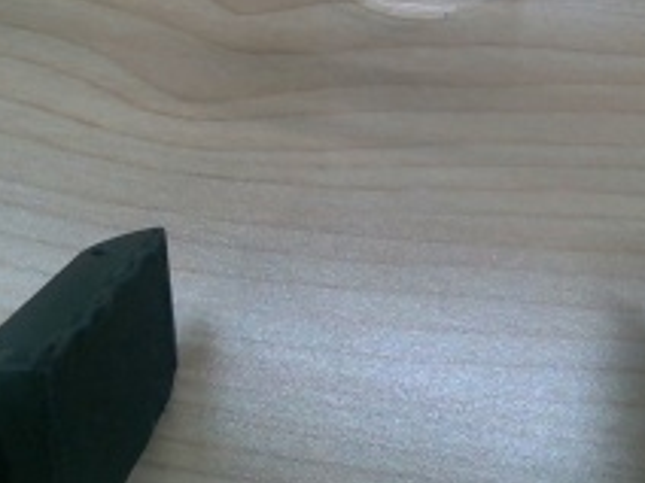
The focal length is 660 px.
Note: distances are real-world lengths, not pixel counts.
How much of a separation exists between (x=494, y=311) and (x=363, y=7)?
0.241 feet

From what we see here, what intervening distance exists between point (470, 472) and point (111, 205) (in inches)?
3.01

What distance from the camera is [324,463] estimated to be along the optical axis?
3.92 inches

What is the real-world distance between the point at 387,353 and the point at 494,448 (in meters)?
0.022

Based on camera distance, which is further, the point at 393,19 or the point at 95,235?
the point at 393,19

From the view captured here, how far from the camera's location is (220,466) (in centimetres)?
10.0

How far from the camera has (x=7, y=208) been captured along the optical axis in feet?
0.403

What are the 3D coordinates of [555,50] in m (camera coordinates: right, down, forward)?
(0.048, -0.040, 0.133)

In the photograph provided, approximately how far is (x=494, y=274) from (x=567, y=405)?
0.079ft

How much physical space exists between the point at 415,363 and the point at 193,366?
0.035 m

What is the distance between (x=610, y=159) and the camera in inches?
4.72

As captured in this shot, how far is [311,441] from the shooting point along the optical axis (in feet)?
0.331

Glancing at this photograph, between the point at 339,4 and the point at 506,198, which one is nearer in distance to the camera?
the point at 506,198

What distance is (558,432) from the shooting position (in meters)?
0.099

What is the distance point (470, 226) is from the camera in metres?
0.115

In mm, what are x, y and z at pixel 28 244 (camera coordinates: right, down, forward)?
(-51, 0, 119)

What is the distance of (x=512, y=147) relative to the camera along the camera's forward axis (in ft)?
0.402

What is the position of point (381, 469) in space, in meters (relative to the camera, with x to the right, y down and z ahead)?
(0.009, 0.034, 0.099)

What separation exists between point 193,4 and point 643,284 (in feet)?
0.352

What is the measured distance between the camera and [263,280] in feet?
0.371
